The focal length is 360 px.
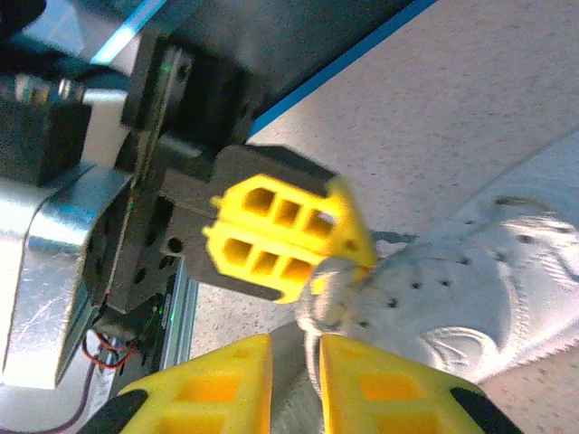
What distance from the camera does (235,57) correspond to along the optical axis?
521 mm

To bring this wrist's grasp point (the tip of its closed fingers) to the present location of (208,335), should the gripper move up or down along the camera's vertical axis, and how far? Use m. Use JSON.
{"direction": "down", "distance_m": 0.080}

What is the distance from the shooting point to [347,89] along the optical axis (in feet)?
1.45

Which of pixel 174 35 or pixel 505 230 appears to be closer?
pixel 174 35

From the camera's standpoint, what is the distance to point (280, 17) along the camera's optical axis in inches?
19.12

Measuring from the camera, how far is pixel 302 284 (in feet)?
0.44

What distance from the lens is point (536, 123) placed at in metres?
0.26

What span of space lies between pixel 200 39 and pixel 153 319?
0.39 meters

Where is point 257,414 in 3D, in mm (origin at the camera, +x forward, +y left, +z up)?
(63, 6, -35)

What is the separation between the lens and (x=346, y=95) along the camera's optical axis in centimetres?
43.8

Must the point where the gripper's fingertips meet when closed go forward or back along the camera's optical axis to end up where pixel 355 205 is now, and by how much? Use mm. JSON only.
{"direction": "forward", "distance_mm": 35}

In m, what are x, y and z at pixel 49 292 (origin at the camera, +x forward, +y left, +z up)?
(0.074, 0.051, -0.015)

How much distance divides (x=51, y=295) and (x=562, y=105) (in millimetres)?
317

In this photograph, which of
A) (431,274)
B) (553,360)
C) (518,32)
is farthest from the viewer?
(518,32)

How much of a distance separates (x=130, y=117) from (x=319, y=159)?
0.29 meters

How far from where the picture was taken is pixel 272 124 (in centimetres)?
52.0

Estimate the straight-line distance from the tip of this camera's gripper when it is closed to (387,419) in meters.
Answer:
0.04

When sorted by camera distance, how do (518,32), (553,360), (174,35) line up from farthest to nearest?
(518,32), (553,360), (174,35)

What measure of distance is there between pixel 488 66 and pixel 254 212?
30.1 cm

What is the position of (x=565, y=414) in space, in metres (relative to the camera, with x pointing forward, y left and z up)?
(0.164, -0.128, -0.091)

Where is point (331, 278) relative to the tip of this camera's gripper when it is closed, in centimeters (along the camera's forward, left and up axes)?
(3.7, -1.4, 1.3)

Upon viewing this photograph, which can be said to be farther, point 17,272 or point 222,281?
point 222,281

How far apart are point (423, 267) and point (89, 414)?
1.442 ft

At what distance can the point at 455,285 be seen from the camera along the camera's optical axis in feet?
0.48

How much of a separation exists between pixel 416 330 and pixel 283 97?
0.50 m

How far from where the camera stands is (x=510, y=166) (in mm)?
249

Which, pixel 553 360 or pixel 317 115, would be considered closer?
pixel 553 360
